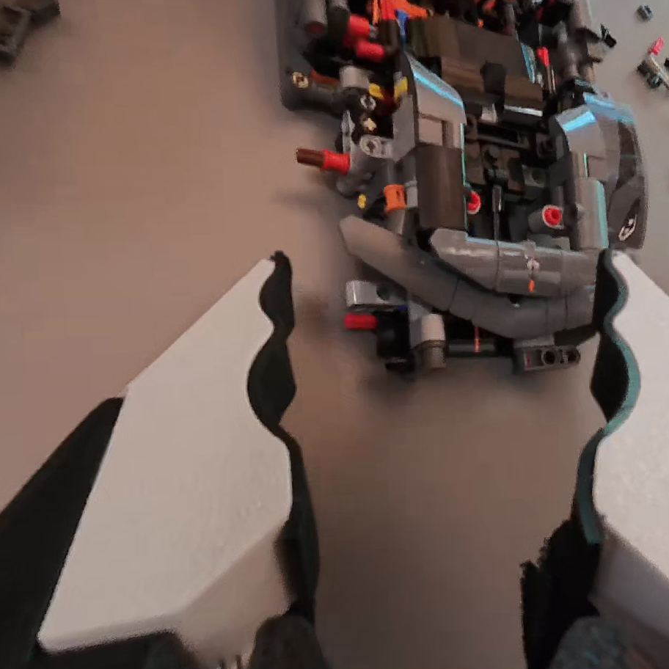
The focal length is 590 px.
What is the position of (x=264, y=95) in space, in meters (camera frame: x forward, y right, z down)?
(0.207, -0.021, -0.082)

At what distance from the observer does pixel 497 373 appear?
7.98 inches

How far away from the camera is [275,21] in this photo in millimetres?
217

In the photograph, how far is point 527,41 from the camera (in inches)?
8.26

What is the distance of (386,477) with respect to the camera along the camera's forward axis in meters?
0.18

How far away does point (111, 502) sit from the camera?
0.08 metres

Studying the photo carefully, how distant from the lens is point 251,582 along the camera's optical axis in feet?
0.23

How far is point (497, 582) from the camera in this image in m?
0.18

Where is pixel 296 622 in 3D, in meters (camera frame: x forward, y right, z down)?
(0.062, -0.003, 0.029)

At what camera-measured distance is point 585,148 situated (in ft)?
0.58

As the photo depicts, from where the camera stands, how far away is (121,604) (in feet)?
0.23
